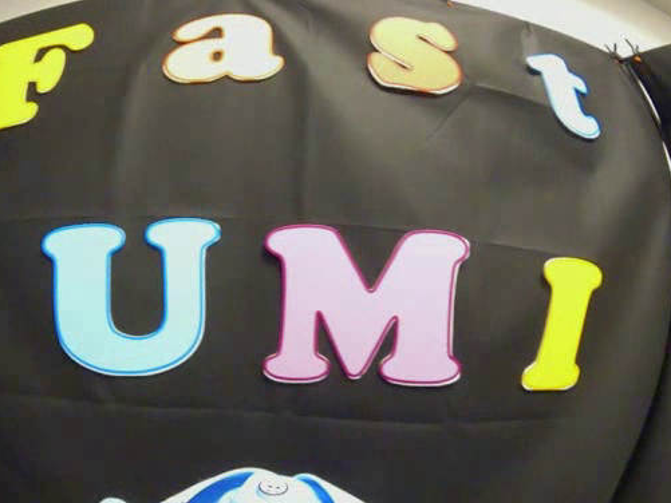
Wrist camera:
Operator: What depth does the camera see pixel (323, 183) at, in m?
Robot: 0.782 m
Operator: I want to know how far pixel (138, 171) is from the camera. (in m)
Robot: 0.746 m
Operator: Find the depth of pixel (478, 381). (in m)
Robot: 0.766 m
Operator: Range to pixel (344, 186), in m?
Robot: 0.785 m
Operator: Can you tell how far pixel (401, 353) is from the camera, in m?
Robot: 0.757 m
